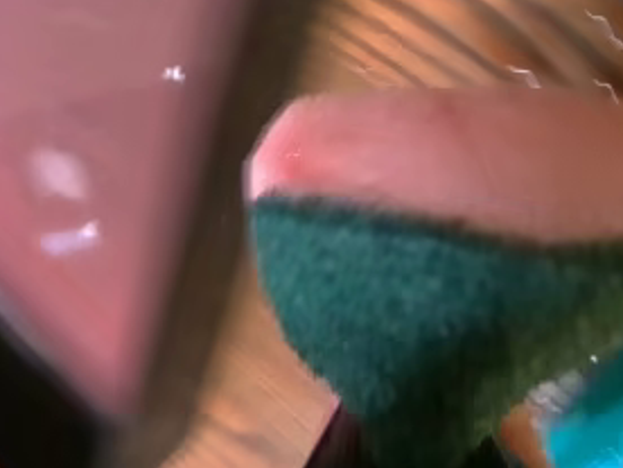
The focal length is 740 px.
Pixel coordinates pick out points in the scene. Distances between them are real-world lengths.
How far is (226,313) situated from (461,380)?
153 millimetres

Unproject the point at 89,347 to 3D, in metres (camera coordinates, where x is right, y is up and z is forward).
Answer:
(-0.077, -0.039, 0.273)

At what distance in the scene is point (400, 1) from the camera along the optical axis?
0.15 m

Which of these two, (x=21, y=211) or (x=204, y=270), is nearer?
(x=204, y=270)

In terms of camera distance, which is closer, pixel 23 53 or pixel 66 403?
pixel 23 53

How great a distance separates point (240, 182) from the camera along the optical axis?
0.20 meters

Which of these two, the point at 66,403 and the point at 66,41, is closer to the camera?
the point at 66,41

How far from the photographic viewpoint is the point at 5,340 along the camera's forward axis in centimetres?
29.4

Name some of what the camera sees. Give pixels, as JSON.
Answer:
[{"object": "sponge", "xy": [468, 252]}]

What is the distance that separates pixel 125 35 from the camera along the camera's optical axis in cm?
20.7

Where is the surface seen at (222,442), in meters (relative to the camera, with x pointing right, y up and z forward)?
(-0.028, -0.066, 0.247)

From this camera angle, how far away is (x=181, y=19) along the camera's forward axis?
0.627ft

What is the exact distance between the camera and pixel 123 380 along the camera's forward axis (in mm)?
266

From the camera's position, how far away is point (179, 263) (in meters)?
0.23

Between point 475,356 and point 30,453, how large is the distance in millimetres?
227

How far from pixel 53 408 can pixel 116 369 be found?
3.1 centimetres

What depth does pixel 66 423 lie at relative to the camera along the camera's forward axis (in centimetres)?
27.4
